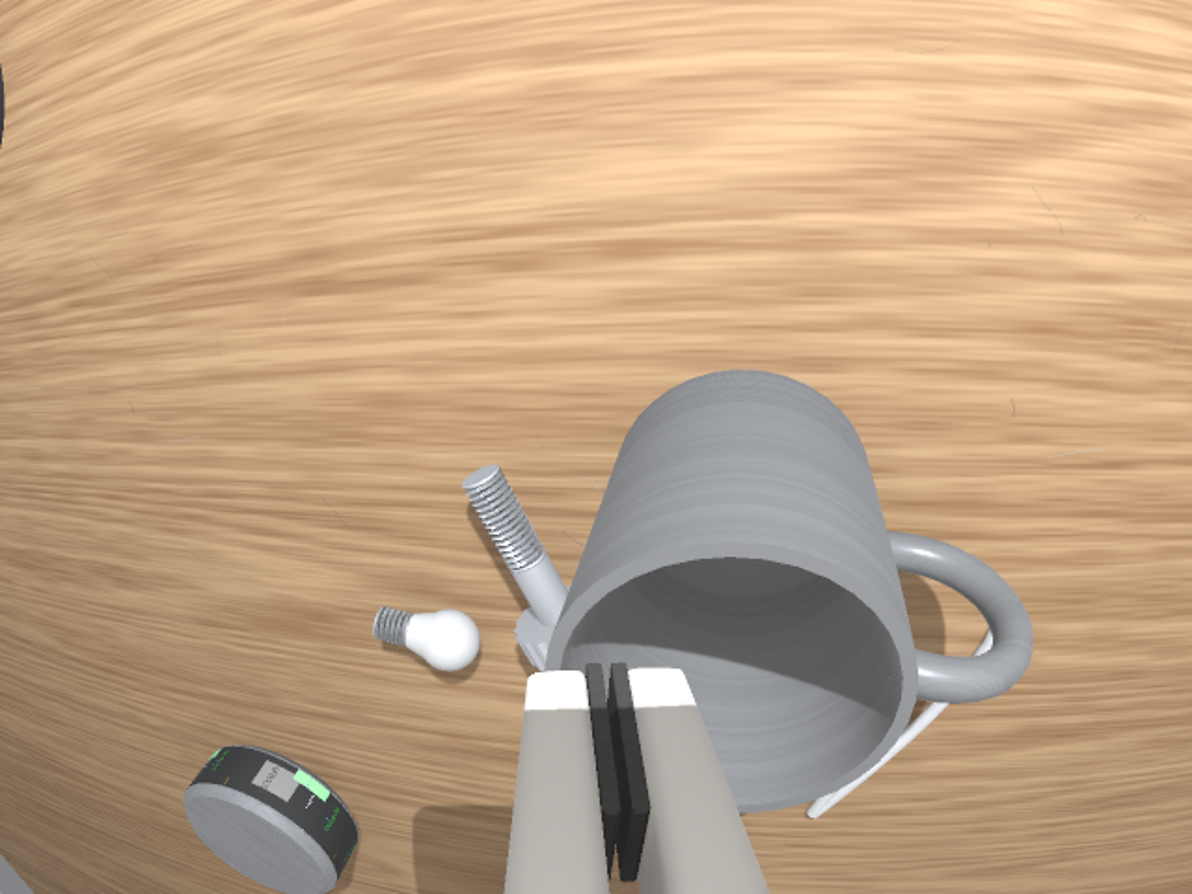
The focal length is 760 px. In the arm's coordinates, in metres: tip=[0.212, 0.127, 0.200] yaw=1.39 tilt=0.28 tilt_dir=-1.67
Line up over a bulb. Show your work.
Bulb: at (431, 636)
Where the gripper would land: (685, 362)
Error right in the picture ≈ -0.069 m
Error up in the picture ≈ -0.092 m
Picture right, in the arm's axes = (cos(yaw), sin(yaw)) = (cos(1.39), sin(1.39)) = (0.180, 0.984)
Picture up, in the arm's axes = (-sin(yaw), cos(yaw)) = (-0.984, 0.180)
Move = error right · picture right + error up · picture up = -0.069 · (0.180, 0.984) + (-0.092) · (-0.984, 0.180) = (0.078, -0.084) m
New position = tip + move = (0.212, 0.127) + (0.078, -0.084) = (0.290, 0.043) m
Length of the move = √(0.078² + (-0.084)²) = 0.115 m
Lined up already (within 0.02 m)? 0.115 ≥ 0.02, so no
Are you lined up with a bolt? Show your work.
Bolt: at (520, 559)
Where the gripper would land: (685, 362)
Error right in the picture ≈ -0.038 m
Error up in the picture ≈ -0.054 m
Picture right, in the arm's axes = (cos(yaw), sin(yaw)) = (cos(1.39), sin(1.39)) = (0.180, 0.984)
Picture up, in the arm's axes = (-sin(yaw), cos(yaw)) = (-0.984, 0.180)
Move = error right · picture right + error up · picture up = -0.038 · (0.180, 0.984) + (-0.054) · (-0.984, 0.180) = (0.046, -0.047) m
New position = tip + move = (0.212, 0.127) + (0.046, -0.047) = (0.258, 0.080) m
Length of the move = √(0.046² + (-0.047)²) = 0.066 m
Lined up (within 0.02 m)? 0.066 ≥ 0.02, so no
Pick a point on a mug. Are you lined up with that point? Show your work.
Mug: at (762, 624)
Where the gripper would land: (685, 362)
Error right in the picture ≈ 0.030 m
Error up in the picture ≈ -0.067 m
Picture right, in the arm's axes = (cos(yaw), sin(yaw)) = (cos(1.39), sin(1.39)) = (0.180, 0.984)
Picture up, in the arm's axes = (-sin(yaw), cos(yaw)) = (-0.984, 0.180)
Move = error right · picture right + error up · picture up = 0.030 · (0.180, 0.984) + (-0.067) · (-0.984, 0.180) = (0.071, 0.017) m
New position = tip + move = (0.212, 0.127) + (0.071, 0.017) = (0.283, 0.144) m
Length of the move = √(0.071² + 0.017²) = 0.073 m
Lined up (within 0.02 m)? 0.073 ≥ 0.02, so no
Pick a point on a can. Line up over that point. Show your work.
Can: at (270, 820)
Where the gripper would land: (685, 362)
Error right in the picture ≈ -0.148 m
Error up in the picture ≈ -0.211 m
Picture right, in the arm's axes = (cos(yaw), sin(yaw)) = (cos(1.39), sin(1.39)) = (0.180, 0.984)
Picture up, in the arm's axes = (-sin(yaw), cos(yaw)) = (-0.984, 0.180)
Move = error right · picture right + error up · picture up = -0.148 · (0.180, 0.984) + (-0.211) · (-0.984, 0.180) = (0.181, -0.184) m
New position = tip + move = (0.212, 0.127) + (0.181, -0.184) = (0.393, -0.057) m
Length of the move = √(0.181² + (-0.184)²) = 0.258 m
Lined up already (within 0.02 m)? 0.258 ≥ 0.02, so no
